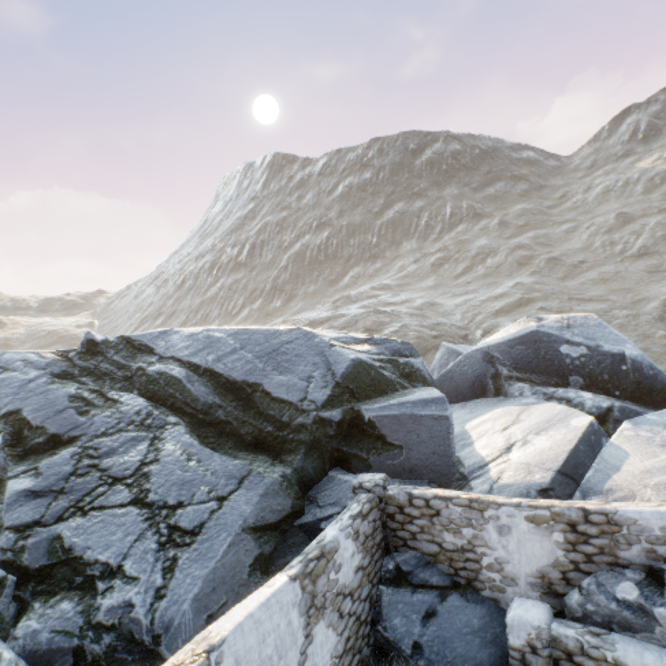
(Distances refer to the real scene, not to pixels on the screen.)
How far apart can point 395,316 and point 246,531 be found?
32.7 meters

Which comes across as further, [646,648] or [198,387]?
[198,387]

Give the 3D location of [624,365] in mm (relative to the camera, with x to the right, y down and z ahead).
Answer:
(9913, 1181, 14809)

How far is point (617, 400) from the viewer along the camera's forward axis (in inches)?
553

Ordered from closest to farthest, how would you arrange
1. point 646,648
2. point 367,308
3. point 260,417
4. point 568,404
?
point 646,648
point 260,417
point 568,404
point 367,308

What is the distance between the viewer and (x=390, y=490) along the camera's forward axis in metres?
9.21

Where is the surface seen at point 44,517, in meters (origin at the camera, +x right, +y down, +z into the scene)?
(-6.32, 4.07, 9.28)

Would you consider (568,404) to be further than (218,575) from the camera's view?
Yes

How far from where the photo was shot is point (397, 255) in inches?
2952

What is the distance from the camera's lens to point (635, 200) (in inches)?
2402

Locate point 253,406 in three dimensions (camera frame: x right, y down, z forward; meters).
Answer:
(-2.33, 2.22, 12.68)

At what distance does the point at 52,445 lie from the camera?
11.4 m

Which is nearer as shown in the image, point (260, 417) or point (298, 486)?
point (298, 486)

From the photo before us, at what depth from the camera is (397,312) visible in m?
43.7

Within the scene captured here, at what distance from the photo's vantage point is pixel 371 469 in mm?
11480

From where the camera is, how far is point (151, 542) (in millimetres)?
8564

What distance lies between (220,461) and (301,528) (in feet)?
8.37

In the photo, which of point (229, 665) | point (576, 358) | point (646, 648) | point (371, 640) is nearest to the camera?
point (229, 665)

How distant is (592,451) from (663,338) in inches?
935

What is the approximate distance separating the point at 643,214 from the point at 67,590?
67183 millimetres

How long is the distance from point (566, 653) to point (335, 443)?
6583 millimetres

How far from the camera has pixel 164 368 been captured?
43.6 feet

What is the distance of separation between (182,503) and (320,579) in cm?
372
